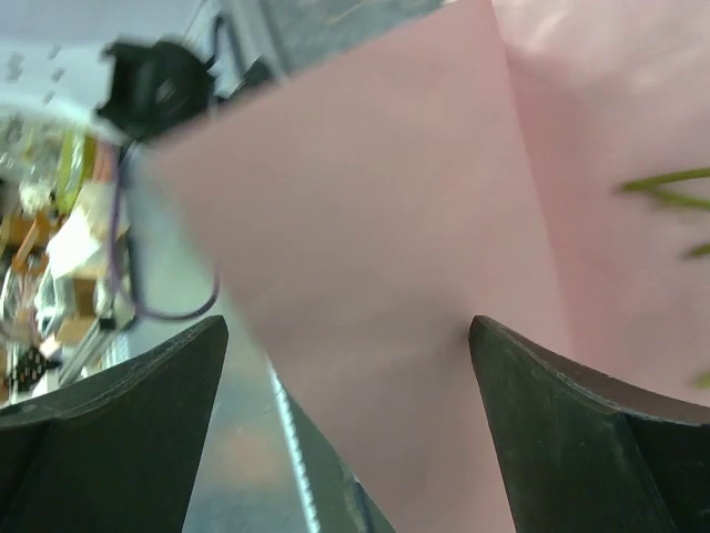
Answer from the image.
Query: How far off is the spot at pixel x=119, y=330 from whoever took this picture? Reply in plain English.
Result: The spot at pixel x=119, y=330 has a depth from the camera of 696 millimeters.
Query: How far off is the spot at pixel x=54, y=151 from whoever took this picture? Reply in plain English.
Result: The spot at pixel x=54, y=151 has a depth from the camera of 774 millimeters.
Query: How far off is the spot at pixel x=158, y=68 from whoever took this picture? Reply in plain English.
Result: The spot at pixel x=158, y=68 has a depth from the camera of 328 millimeters.
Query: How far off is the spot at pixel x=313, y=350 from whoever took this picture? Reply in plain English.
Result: The spot at pixel x=313, y=350 has a depth from the camera of 136 millimeters.
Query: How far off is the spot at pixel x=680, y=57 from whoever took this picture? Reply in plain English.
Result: The spot at pixel x=680, y=57 has a depth from the camera of 204 millimeters.
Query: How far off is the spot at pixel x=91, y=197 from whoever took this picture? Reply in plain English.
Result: The spot at pixel x=91, y=197 has a depth from the camera of 693 millimeters.
